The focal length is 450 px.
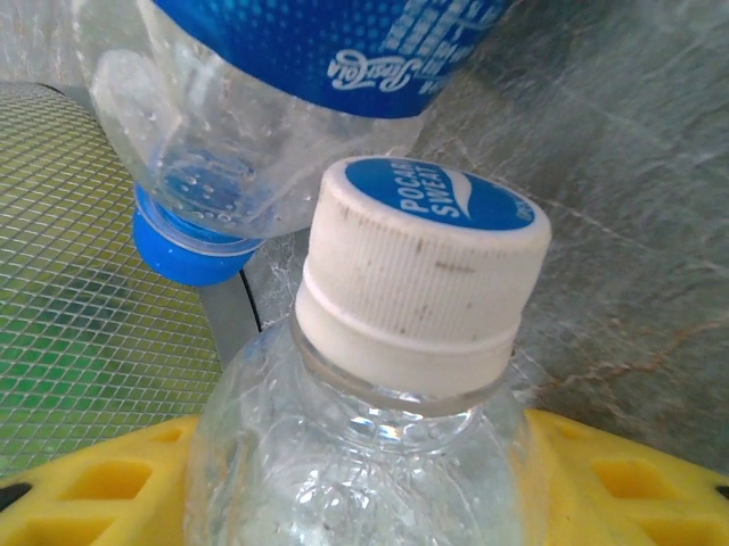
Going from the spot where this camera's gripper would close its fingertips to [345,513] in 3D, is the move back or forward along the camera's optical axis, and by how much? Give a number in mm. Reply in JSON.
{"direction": "back", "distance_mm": 29}

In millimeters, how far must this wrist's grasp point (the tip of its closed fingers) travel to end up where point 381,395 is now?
30

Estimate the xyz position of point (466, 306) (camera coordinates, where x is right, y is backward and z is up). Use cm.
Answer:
(1.4, -6.3, -0.5)

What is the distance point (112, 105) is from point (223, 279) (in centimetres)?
5.1

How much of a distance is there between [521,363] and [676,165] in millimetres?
48

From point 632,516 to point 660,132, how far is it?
0.188 ft

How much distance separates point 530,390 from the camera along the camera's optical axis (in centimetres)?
9.7

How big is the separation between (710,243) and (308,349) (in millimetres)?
67

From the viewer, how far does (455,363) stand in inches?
2.63

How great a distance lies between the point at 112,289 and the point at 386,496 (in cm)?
9.4

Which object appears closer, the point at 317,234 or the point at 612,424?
the point at 317,234

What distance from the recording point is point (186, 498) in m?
0.075

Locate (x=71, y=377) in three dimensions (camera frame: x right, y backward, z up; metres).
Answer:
(-0.073, -0.108, -0.027)

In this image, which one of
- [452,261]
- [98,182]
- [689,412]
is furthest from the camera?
[98,182]

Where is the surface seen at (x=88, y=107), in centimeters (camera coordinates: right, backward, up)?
(-9.6, -15.1, 5.6)

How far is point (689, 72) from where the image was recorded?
0.218 ft

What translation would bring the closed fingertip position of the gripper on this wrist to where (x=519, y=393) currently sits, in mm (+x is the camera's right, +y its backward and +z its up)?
(33, -6, 8)

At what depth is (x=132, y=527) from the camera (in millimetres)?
59

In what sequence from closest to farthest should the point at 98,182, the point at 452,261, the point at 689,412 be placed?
the point at 452,261 → the point at 689,412 → the point at 98,182

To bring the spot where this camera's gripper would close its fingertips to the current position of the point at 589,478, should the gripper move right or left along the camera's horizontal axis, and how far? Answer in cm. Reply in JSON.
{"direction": "right", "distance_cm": 3.3}

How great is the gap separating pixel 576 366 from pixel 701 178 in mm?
41

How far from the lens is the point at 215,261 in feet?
0.339

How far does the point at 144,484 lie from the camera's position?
2.56 inches

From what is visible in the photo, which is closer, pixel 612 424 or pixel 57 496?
pixel 57 496

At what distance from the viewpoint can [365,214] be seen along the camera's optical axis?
0.196 ft

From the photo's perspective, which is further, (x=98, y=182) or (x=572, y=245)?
(x=98, y=182)

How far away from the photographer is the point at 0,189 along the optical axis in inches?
4.39
